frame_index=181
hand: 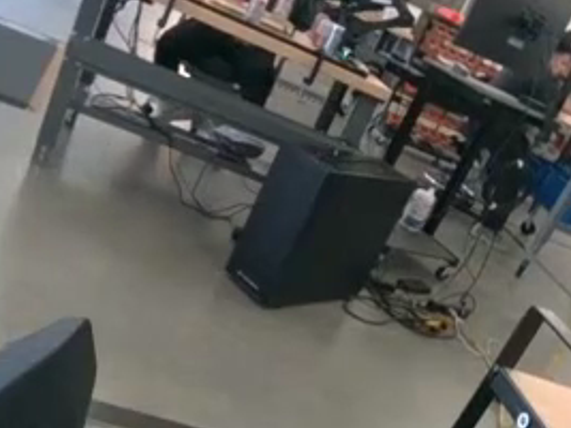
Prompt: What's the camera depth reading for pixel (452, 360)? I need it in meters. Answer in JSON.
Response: {"value_m": 2.83}

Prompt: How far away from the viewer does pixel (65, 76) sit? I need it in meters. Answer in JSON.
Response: {"value_m": 2.63}

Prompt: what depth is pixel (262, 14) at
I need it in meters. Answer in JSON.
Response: {"value_m": 2.72}

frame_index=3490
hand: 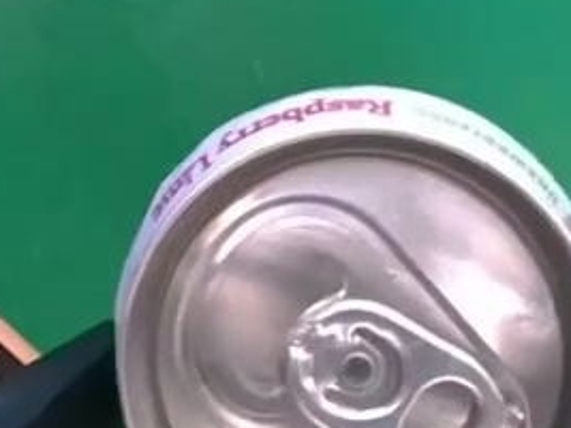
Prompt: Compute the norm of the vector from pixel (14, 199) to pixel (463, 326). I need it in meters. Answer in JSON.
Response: {"value_m": 0.16}

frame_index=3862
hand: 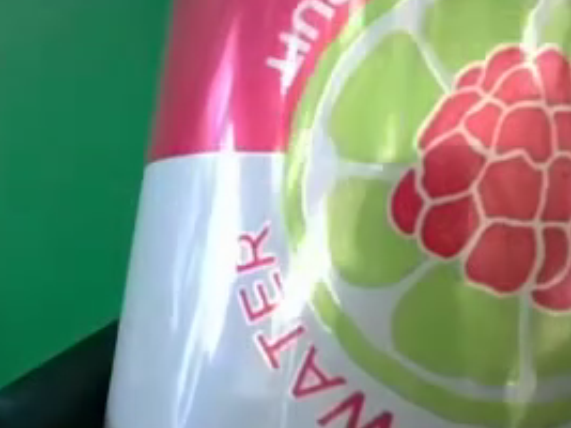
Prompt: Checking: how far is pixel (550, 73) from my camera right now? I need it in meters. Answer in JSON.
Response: {"value_m": 0.07}

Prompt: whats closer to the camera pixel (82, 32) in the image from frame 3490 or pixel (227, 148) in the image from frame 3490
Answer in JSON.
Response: {"value": "pixel (227, 148) in the image from frame 3490"}

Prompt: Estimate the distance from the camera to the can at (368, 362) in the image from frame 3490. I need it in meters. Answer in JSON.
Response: {"value_m": 0.09}

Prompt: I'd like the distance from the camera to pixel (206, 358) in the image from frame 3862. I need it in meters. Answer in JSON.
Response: {"value_m": 0.07}

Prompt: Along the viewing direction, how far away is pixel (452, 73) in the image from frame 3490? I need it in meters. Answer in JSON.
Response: {"value_m": 0.19}

